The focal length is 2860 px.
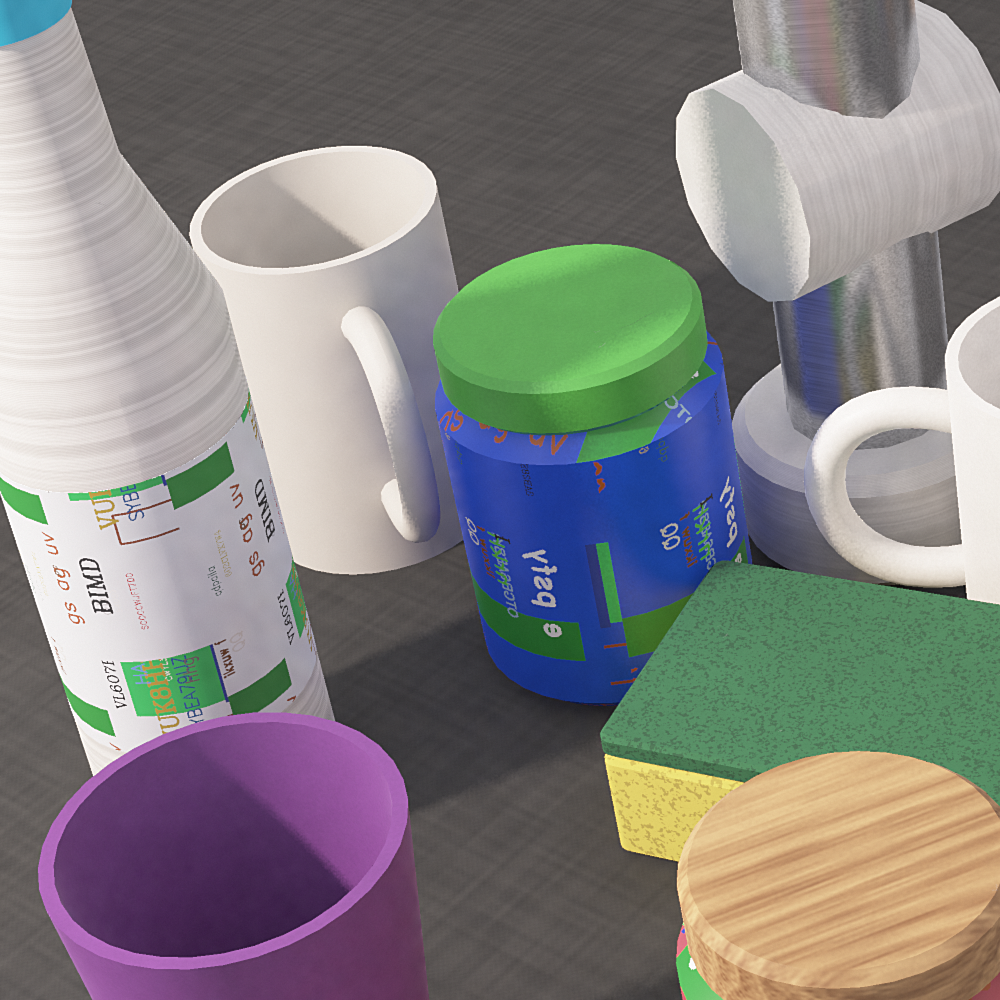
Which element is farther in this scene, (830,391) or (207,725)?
(830,391)

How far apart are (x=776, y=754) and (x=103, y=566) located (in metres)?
0.154

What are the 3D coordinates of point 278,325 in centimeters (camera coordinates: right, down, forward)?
(-5.7, -4.5, 73.2)

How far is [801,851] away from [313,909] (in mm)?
141

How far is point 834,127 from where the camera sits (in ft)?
2.187

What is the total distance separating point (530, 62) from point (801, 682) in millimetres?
415

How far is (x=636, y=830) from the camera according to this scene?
0.659m

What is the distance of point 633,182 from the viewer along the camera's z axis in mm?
927

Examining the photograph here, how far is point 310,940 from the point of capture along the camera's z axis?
1.682 ft

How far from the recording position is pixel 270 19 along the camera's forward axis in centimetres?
107.7

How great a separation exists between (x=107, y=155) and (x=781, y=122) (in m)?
0.162

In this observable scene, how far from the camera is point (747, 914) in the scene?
0.469 m

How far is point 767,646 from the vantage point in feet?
2.173

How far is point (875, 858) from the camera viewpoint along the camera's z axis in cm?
47.5

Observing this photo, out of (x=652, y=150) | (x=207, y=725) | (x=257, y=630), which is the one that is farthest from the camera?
(x=652, y=150)

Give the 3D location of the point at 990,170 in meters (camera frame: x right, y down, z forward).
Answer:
(0.118, -0.079, 0.689)

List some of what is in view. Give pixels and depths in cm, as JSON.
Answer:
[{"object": "jar", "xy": [586, 460], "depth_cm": 66.2}]

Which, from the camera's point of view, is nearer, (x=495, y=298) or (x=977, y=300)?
(x=495, y=298)
